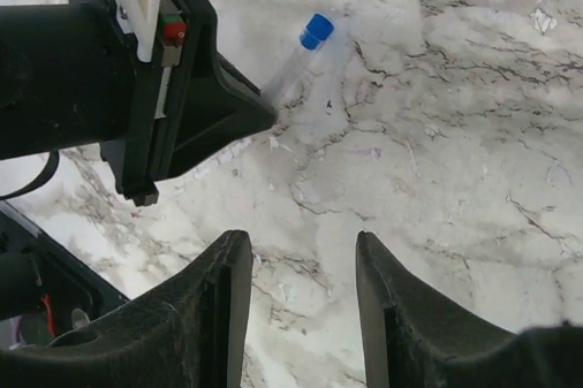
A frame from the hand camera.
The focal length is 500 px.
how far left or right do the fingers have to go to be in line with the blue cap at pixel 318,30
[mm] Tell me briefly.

My estimate is 5mm to the right.

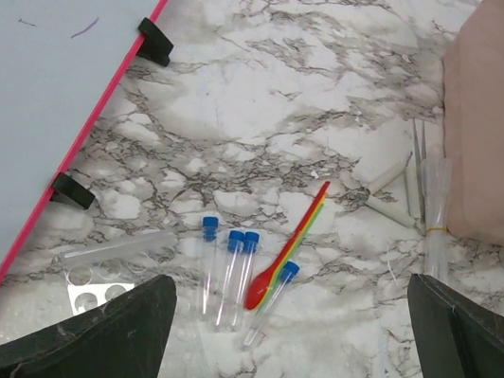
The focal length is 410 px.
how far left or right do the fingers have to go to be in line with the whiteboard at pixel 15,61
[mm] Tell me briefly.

My estimate is 184mm to the left.

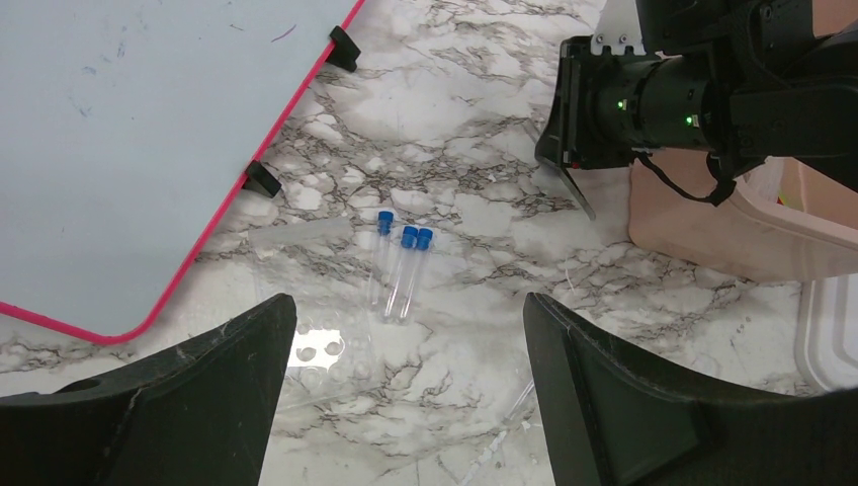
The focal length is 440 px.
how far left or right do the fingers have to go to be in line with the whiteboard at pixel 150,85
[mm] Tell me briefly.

My estimate is 176mm to the left.

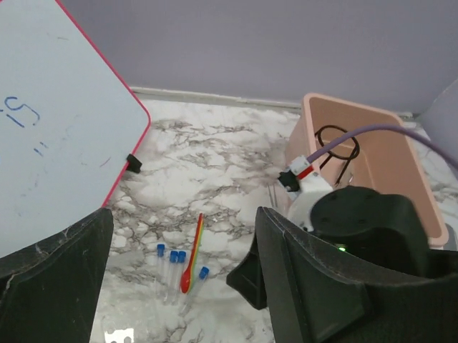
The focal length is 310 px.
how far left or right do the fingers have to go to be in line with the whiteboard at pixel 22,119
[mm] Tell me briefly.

My estimate is 233mm to the left.

